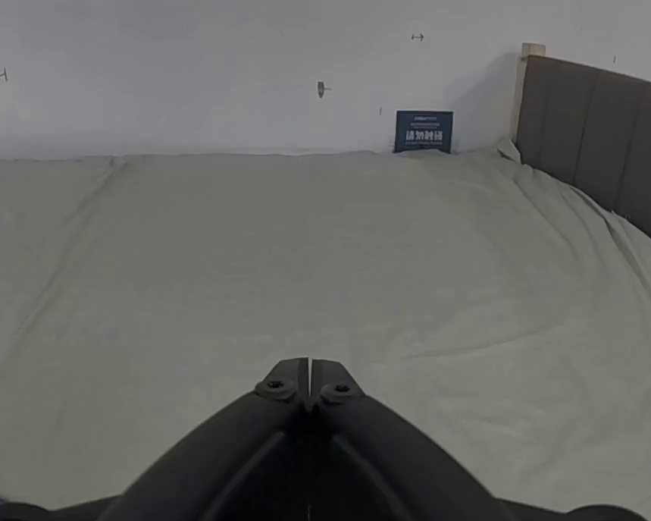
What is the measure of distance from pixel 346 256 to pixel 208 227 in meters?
0.255

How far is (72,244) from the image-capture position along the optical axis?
0.662 meters

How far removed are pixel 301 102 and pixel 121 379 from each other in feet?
2.998

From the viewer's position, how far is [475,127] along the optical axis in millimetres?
1223

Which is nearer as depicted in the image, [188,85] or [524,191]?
[524,191]

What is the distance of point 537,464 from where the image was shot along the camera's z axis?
367 mm

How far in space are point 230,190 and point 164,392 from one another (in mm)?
554

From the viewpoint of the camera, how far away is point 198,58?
103.8cm

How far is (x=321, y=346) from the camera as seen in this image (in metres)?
0.514

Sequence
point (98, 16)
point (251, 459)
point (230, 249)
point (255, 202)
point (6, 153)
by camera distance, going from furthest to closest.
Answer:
point (6, 153)
point (98, 16)
point (255, 202)
point (230, 249)
point (251, 459)

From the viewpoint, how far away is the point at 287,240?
0.727m

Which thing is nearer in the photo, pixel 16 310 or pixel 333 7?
pixel 16 310

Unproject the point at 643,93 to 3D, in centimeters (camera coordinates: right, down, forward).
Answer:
(61.0, -28.4, 62.8)

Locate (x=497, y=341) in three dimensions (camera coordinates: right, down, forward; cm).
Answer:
(21.4, 10.7, 51.3)

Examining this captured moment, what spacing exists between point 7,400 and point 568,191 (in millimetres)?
1056

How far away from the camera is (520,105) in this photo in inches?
43.54

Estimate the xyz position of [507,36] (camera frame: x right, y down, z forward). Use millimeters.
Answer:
(554, -642, 1088)

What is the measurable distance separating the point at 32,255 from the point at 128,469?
0.454 meters

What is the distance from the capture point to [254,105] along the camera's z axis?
44.18 inches

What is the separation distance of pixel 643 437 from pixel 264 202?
29.66 inches

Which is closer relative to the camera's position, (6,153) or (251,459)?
(251,459)

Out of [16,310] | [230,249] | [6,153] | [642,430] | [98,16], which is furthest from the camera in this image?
[6,153]

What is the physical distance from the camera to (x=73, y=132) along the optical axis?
3.590 ft
